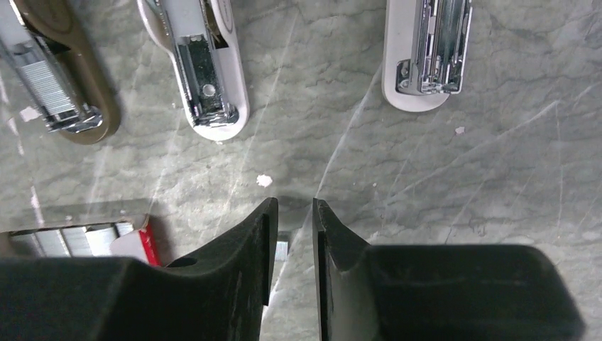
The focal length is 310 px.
1. How big is the depth gap between the spot at (130, 207) and the spot at (205, 257)?
A: 15.2 cm B: 7.8 cm C: 29.7 cm
B
2. Give the depth of the spot at (253, 176) relative to the camera.
A: 8.7 cm B: 15.3 cm
B
3. Give me the range from the camera to the spot at (314, 65).
A: 7.1 cm B: 13.7 cm
B
4. So how far away from us is the spot at (295, 174) in this picture?
A: 10.3 cm B: 15.3 cm
B
5. How far is the spot at (353, 72) from where the picture was taken?
A: 110.4 cm B: 55.2 cm C: 13.8 cm D: 27.6 cm
C
